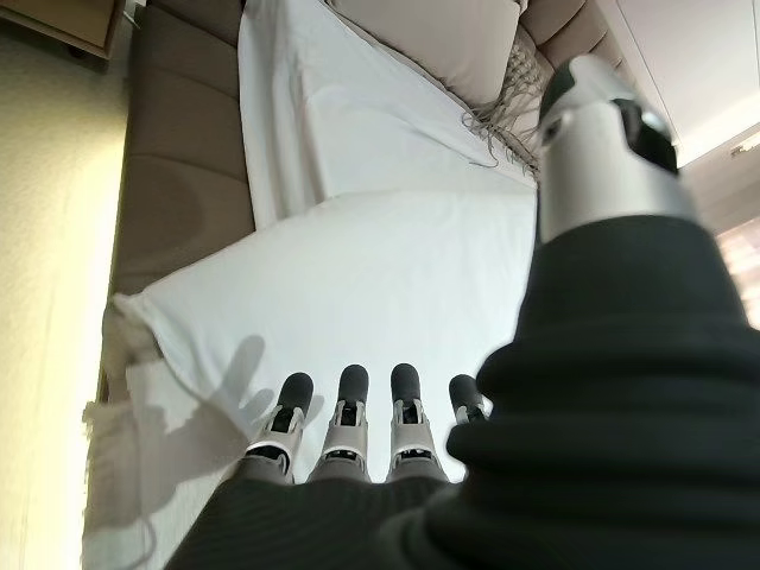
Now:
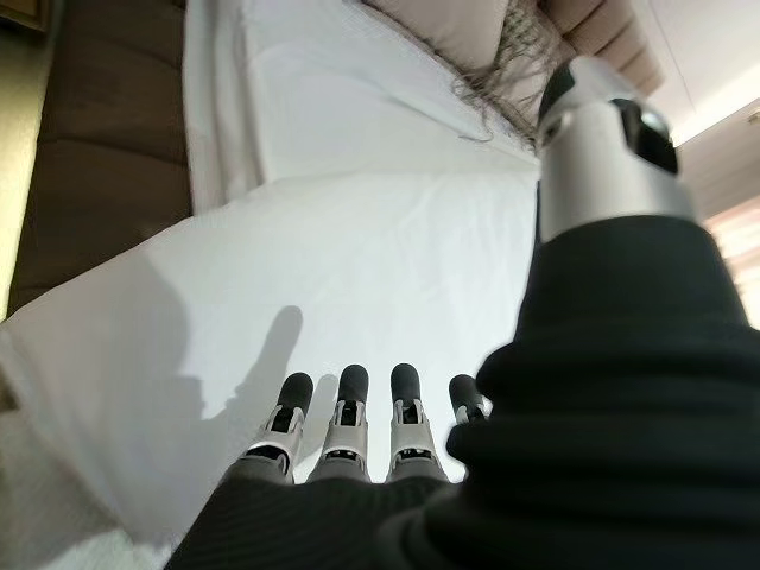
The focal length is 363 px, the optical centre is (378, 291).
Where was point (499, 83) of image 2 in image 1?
[503, 117]
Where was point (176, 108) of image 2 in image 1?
[235, 134]
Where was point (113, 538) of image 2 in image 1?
hidden
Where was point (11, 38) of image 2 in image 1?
[78, 63]
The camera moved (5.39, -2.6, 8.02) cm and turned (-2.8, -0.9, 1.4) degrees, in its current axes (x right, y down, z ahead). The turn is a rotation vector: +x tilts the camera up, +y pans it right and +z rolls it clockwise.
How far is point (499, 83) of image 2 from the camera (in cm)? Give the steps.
Match in image 1: (503, 117)
Lens distortion: small
With the camera's turn undone = (503, 117) rotated by (2.8, 0.9, -1.4) degrees = (508, 90)
Disparity in x = 508 - 499 = 9 px, too small to triangulate
Depth ≈ 95.2 cm
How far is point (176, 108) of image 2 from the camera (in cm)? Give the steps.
Match in image 1: (235, 134)
Lens distortion: small
With the camera's turn undone = (235, 134) rotated by (2.8, 0.9, -1.4) degrees = (234, 117)
Disparity in x = 234 - 176 = 58 px
Pixels from centre = 234 - 378 = -144 px
Depth = (focal length * move right - pixels from centre * move ahead) / disparity = (363 * 5.39 - (-144) * 8.02) / 58 = (1956.57 - (-1154.88)) / 58 = 3111.45 / 58 = 53.6 cm
